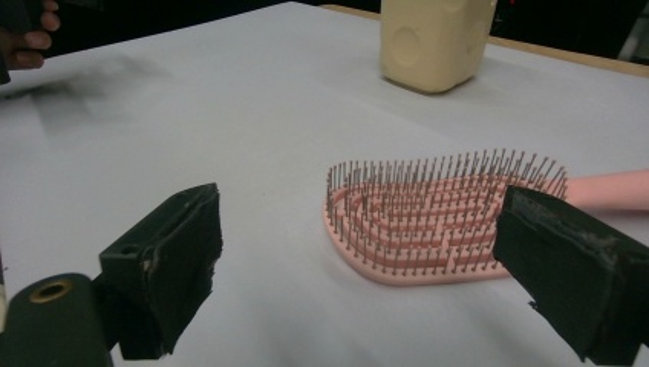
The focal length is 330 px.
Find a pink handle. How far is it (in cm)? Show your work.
Position in the image: (614, 191)
Endpoints: (607, 175), (607, 208)
Size in pixels = 208 - 175 = 33 px
Actual size: about 1.9 cm
Depth = focal length * actual size / size in pixels = 330 * 1.9 / 33 = 19.0 cm
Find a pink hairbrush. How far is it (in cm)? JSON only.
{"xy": [410, 211], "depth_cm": 18.4}
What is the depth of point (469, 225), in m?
0.18
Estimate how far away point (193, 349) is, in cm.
14.4
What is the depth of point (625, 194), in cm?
17.7
